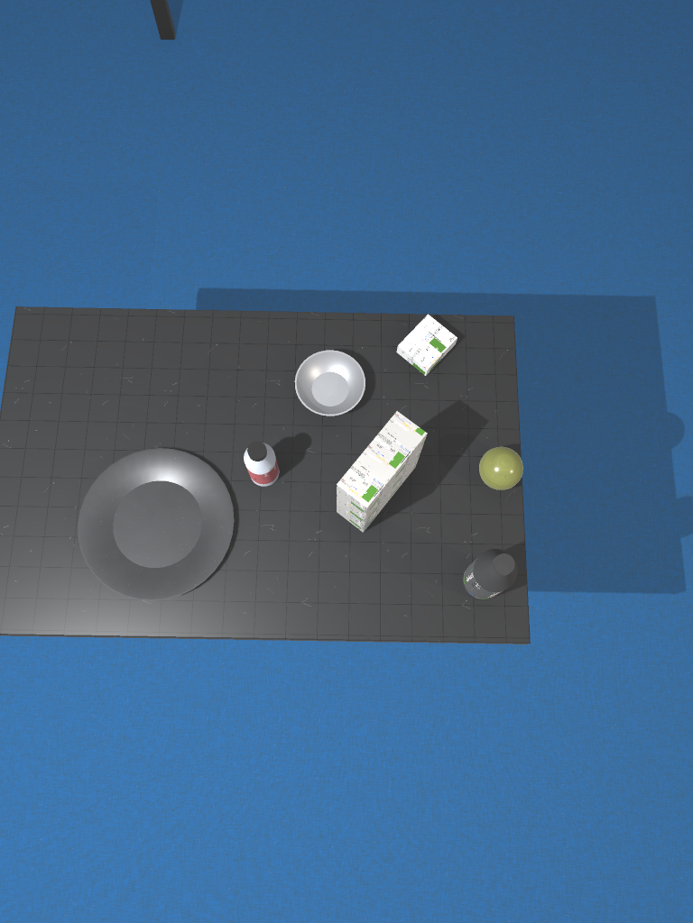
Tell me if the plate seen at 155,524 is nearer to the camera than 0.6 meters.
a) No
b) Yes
a)
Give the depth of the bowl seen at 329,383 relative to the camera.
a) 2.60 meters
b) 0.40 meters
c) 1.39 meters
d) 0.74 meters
c)
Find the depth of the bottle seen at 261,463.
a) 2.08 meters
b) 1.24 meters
b)
